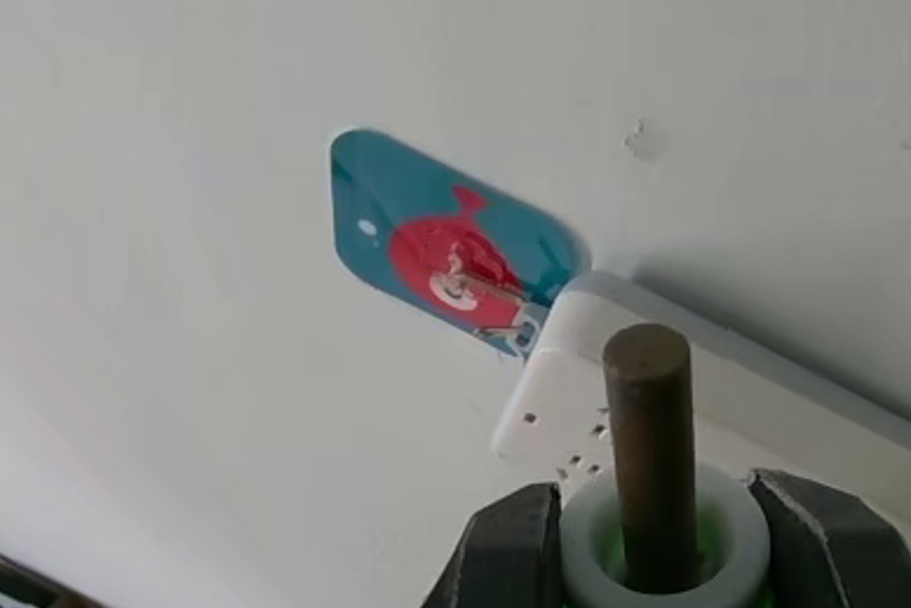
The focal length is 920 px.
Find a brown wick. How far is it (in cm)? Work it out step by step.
Pixel: (644, 428)
Edge pixels: (646, 324), (658, 591)
Size in pixels = sqrt((658 - 646)**2 + (591 - 324)**2) = 267 px
Physical size ~ 2.5 cm
Depth = focal length * physical size / size in pixels = 920 * 2.5 / 267 = 8.6 cm
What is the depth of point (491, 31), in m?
0.21
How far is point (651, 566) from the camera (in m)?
0.09
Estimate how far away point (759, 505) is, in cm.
9.2
